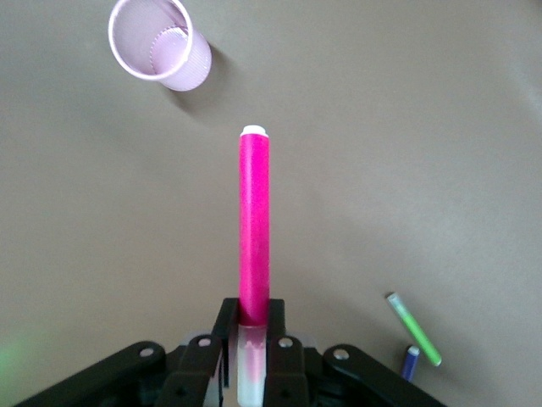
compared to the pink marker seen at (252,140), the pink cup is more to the left in this shot.
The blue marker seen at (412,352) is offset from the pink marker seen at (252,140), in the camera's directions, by 21.9 centimeters right, 24.9 centimeters down and 33.6 centimeters forward.
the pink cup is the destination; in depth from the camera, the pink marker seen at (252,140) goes farther
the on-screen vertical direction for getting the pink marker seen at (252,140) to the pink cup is up
